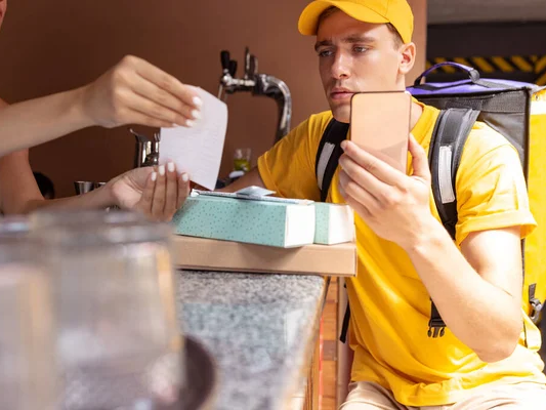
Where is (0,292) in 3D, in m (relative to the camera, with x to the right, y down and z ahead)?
(-0.16, 0.05, 0.29)

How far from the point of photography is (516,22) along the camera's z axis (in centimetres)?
455

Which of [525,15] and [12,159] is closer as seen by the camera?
[12,159]

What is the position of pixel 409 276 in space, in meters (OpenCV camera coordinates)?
(0.30, 0.15, 1.10)

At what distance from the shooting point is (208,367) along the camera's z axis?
0.43 meters

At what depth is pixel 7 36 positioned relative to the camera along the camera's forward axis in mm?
2482

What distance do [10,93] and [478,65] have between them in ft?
13.5

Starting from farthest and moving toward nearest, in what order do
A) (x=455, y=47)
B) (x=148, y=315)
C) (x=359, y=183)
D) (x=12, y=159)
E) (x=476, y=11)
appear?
(x=455, y=47) > (x=476, y=11) > (x=12, y=159) > (x=359, y=183) > (x=148, y=315)

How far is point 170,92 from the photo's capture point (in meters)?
0.74

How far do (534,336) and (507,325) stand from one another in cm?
32

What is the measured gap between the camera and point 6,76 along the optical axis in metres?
2.51

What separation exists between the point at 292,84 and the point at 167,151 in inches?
60.7

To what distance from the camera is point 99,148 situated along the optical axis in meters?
2.49

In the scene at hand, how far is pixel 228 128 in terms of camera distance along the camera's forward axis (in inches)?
94.5

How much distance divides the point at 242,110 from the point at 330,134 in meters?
1.15

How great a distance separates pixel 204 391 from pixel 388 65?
3.35 ft

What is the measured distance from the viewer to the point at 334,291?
144 centimetres

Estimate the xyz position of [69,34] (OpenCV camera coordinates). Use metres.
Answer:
(-1.00, -0.83, 2.46)

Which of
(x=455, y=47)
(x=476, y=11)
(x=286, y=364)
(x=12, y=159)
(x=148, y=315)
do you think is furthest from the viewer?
(x=455, y=47)

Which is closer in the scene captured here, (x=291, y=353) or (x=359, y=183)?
(x=291, y=353)

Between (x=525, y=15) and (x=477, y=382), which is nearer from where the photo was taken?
(x=477, y=382)

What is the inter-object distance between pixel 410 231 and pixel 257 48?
1753mm

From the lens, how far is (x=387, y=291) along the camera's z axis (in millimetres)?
1093
